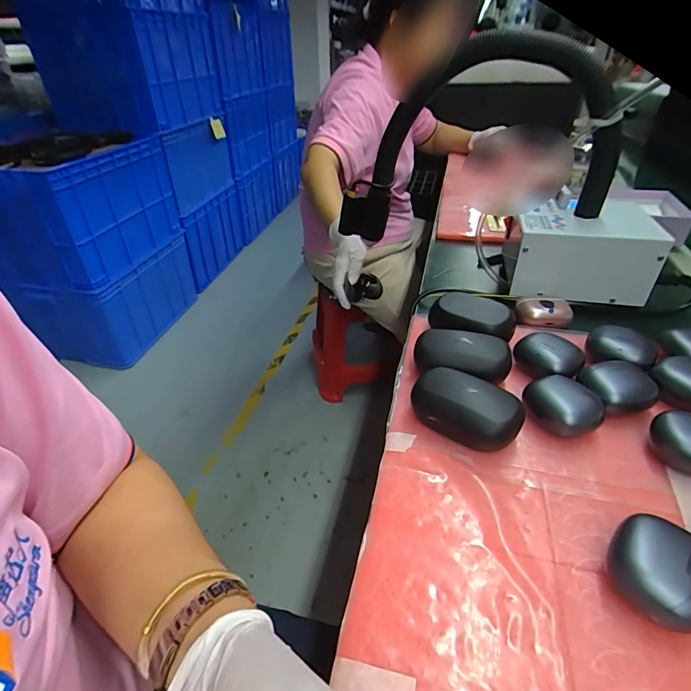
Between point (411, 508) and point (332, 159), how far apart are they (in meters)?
0.703

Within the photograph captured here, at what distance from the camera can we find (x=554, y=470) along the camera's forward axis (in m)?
0.306

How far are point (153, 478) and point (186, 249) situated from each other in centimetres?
164.4

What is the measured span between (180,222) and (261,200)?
2.700 ft

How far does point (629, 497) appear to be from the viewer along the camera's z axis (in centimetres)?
28.4

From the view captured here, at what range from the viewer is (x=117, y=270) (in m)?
1.409

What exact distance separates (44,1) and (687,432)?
2.038m

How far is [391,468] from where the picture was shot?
1.030 ft

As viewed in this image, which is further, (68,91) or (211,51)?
(211,51)

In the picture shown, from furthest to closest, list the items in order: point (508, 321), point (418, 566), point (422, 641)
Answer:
1. point (508, 321)
2. point (418, 566)
3. point (422, 641)

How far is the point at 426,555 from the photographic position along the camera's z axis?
25.8 centimetres

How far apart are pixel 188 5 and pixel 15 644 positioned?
2131 mm

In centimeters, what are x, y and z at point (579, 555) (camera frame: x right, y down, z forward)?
(14.6, 13.1, 25.5)

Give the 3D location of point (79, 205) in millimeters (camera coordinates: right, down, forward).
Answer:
(-802, -421, 1231)

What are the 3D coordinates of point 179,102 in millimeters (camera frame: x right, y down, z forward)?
(-656, -960, 1613)

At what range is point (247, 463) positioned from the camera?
1202mm

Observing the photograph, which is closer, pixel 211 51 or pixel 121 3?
pixel 121 3

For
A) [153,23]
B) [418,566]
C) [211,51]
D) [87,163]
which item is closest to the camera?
[418,566]

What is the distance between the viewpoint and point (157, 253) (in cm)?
158.3

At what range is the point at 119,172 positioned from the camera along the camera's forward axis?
1.354m

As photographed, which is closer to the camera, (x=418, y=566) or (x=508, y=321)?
(x=418, y=566)

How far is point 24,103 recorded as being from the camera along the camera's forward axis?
1.669 m

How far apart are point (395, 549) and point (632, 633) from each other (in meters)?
0.133
